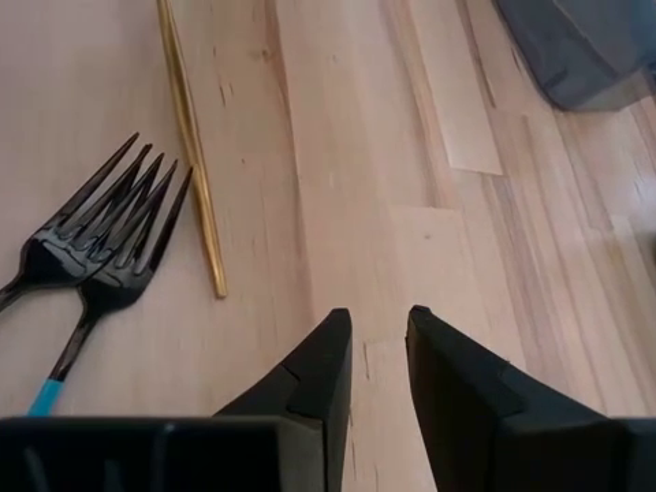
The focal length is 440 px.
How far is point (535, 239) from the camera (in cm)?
25.7
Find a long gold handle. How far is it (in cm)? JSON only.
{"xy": [178, 81], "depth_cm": 18.6}
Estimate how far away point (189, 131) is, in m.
0.180
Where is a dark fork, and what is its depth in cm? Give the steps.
Position in the image: (112, 289)
Opposite edges: (89, 277), (128, 305)
Span in the image = √((128 − 89)² + (305 − 277)²) = 48 px
Actual span ≈ 1.5 cm
Depth = focal length × actual span / span in the image = 440 × 1.5 / 48 = 13.8 cm
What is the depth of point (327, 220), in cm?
19.6
